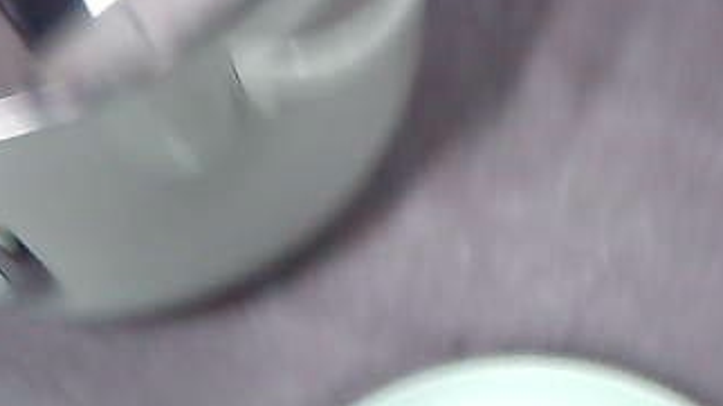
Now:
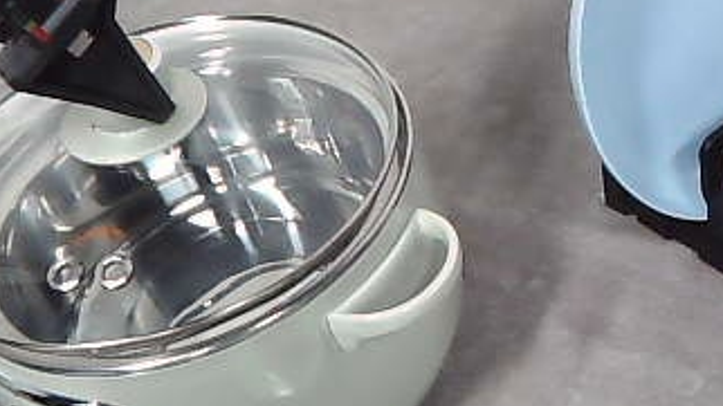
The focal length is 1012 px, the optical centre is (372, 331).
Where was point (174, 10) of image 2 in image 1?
out of view
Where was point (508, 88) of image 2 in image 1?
out of view
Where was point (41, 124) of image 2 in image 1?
out of view
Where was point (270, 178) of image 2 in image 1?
out of view
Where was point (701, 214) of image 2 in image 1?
out of view
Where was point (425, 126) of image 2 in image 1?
out of view
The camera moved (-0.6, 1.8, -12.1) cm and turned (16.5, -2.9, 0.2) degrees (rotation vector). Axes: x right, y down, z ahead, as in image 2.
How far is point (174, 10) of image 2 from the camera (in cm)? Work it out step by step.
Same point in image 1: out of view, so can't triangulate
Estimated depth: about 88.4 cm
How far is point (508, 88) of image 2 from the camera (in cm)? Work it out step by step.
Same point in image 1: out of view, so can't triangulate
Estimated depth: about 70.2 cm
